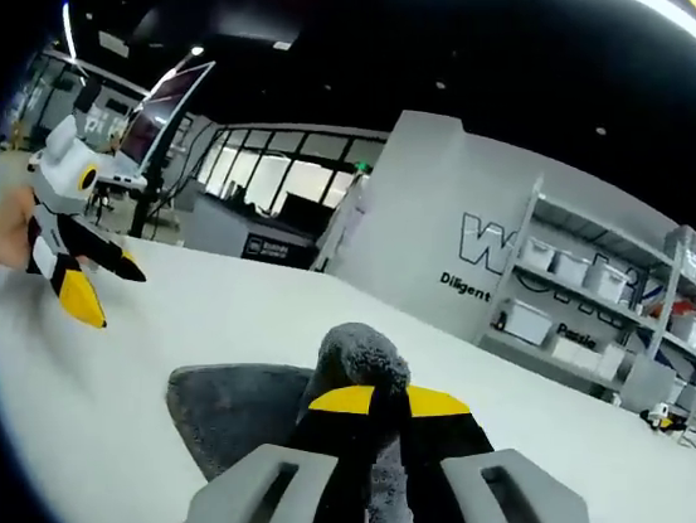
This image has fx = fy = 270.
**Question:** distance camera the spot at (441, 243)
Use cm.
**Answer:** 220 cm

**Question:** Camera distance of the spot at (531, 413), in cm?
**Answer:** 32 cm

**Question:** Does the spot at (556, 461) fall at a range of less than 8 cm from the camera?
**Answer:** no

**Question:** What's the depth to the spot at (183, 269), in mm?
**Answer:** 299 mm

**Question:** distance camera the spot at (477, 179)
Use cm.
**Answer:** 210 cm

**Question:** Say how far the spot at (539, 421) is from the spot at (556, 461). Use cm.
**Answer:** 11 cm

